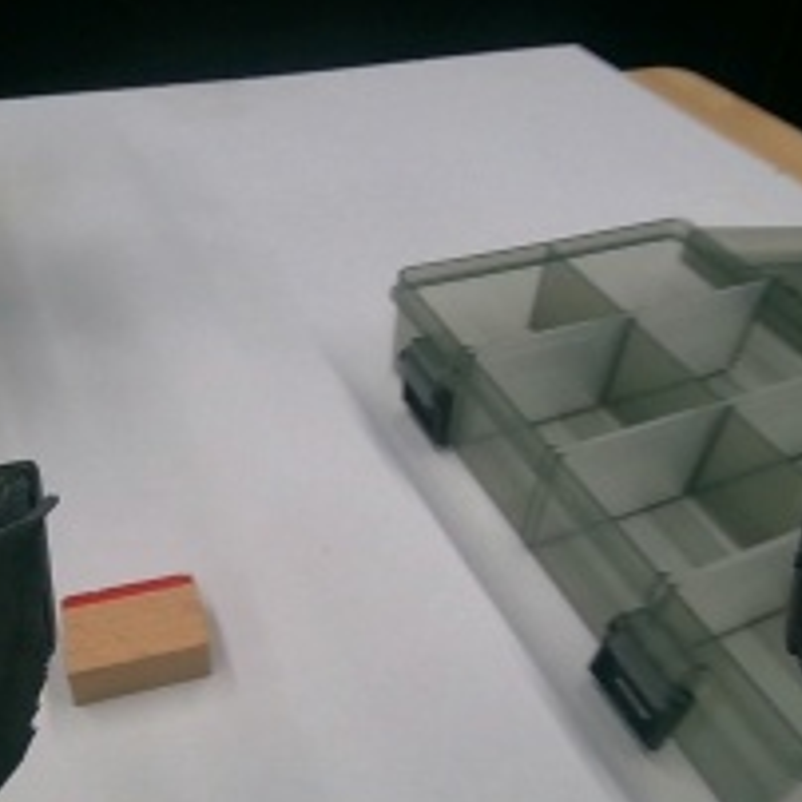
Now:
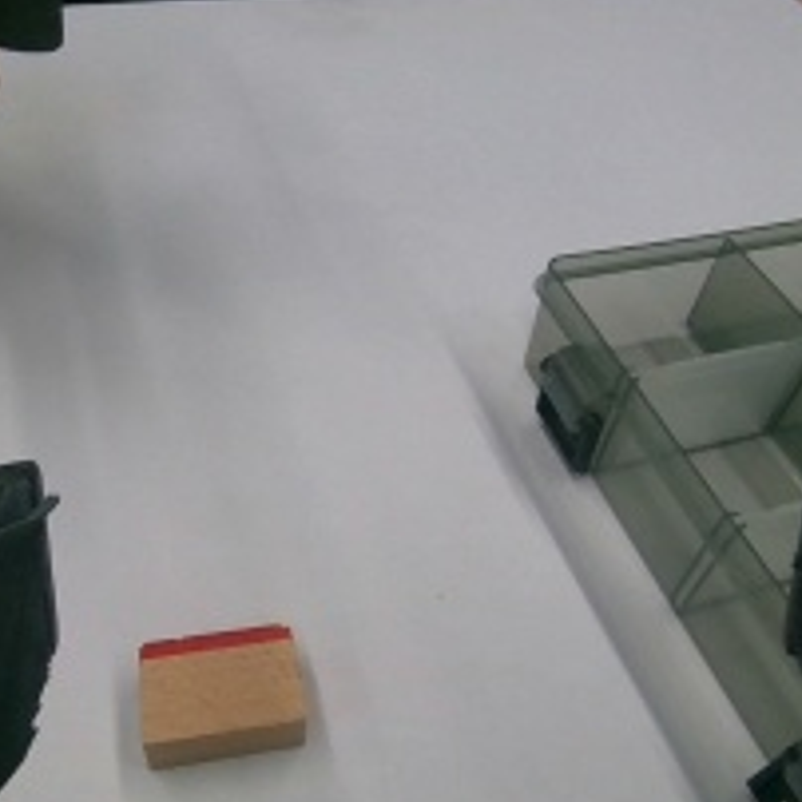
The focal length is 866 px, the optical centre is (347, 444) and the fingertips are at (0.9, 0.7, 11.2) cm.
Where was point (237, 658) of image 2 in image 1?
[146, 602]
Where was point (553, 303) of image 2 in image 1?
[407, 307]
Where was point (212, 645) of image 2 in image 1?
[124, 593]
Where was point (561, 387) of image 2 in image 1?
[416, 372]
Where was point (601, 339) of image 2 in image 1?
[446, 329]
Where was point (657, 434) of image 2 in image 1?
[500, 404]
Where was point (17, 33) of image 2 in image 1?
out of view
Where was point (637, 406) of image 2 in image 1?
[478, 379]
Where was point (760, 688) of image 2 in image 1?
[592, 589]
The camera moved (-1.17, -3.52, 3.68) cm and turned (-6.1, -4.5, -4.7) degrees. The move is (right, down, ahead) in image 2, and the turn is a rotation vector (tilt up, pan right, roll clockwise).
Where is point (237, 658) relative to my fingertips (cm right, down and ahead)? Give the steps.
Same point in image 1: (146, 602)
Lens distortion: small
Corrected for the turn = (146, 602) rotated by (6.1, 4.5, 4.7) degrees = (210, 493)
Parallax in y = 493 - 658 = -165 px
Pixels from centre = 493 - 444 = 49 px
Depth = (focal length * move down - pixels from centre * move ahead) / parallax = (866 * (-3.52) - 49 * 3.68) / (-165) = (-3048.32 - 180.32) / (-165) = -3228.64 / (-165) = 19.6 cm
Right of the camera = (x - centre x) * depth / focal length = (237 - 347) * 19.6 / 866 = -2.5 cm
Down from the camera = (y - centre y) * depth / focal length = (658 - 444) * 19.6 / 866 = 4.8 cm
From the fingertips = (right, down, depth) - fingertips = (-2.5, 4.8, 19.6) - (0.9, 0.7, 11.2) = (-3.4, 4.1, 8.4) cm
Would closing now pinch that exact spot? no
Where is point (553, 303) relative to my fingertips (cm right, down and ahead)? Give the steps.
Same point in image 1: (407, 307)
Lens distortion: small
Corrected for the turn = (407, 307) rotated by (6.1, 4.5, 4.7) degrees = (493, 217)
Parallax in y = 217 - 303 = -86 px
Pixels from centre = 217 - 444 = -227 px
Depth = (focal length * move down - pixels from centre * move ahead) / parallax = (866 * (-3.52) - (-227) * 3.68) / (-86) = (-3048.32 - (-835.36)) / (-86) = -2212.96 / (-86) = 25.7 cm
Right of the camera = (x - centre x) * depth / focal length = (553 - 347) * 25.7 / 866 = 6.1 cm
Down from the camera = (y - centre y) * depth / focal length = (303 - 444) * 25.7 / 866 = -4.2 cm
From the fingertips = (right, down, depth) - fingertips = (6.1, -4.2, 25.7) - (0.9, 0.7, 11.2) = (5.2, -4.9, 14.5) cm
Would closing now pinch that exact spot? no
